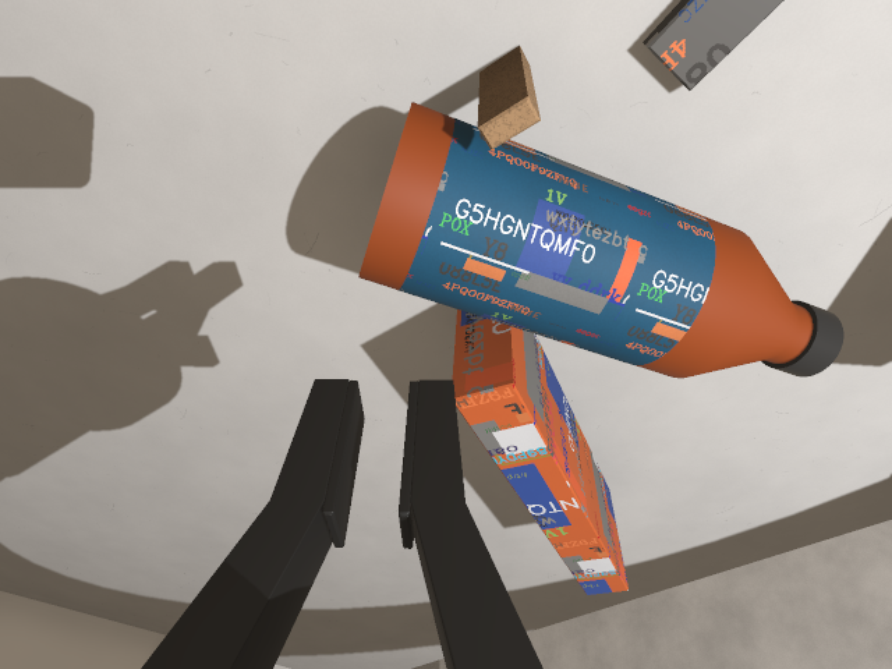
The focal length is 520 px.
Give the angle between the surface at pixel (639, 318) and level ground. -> About 8°.
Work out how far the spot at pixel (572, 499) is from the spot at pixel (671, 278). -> About 4.9 inches.
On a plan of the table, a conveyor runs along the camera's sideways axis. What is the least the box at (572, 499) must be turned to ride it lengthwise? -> About 65°.
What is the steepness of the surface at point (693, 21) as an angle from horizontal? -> About 0°.
